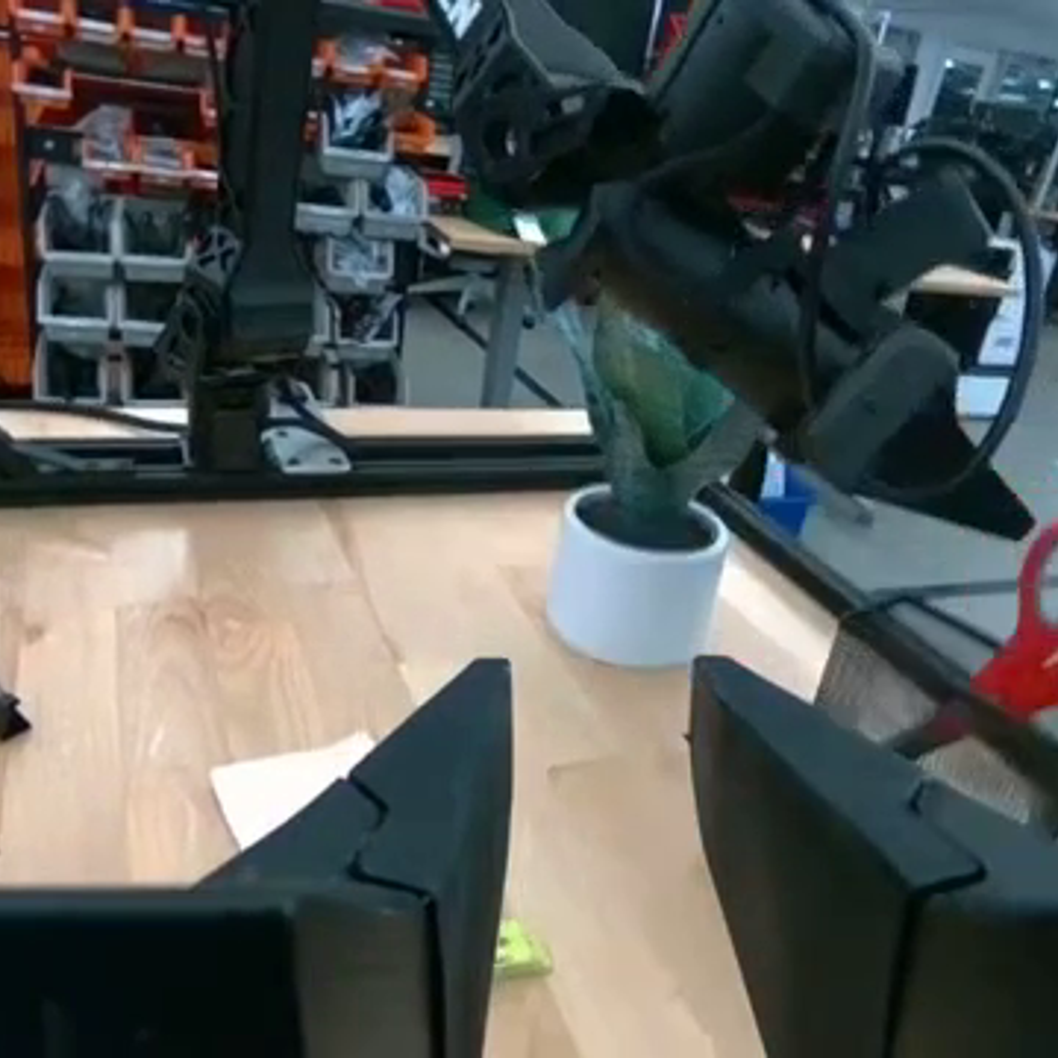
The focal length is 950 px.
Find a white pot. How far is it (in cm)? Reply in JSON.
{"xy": [627, 598], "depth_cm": 52.2}
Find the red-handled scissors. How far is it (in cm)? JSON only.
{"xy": [1050, 650], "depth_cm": 36.9}
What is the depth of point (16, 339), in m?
2.341
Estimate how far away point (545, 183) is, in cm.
38.4
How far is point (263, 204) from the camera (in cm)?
57.0
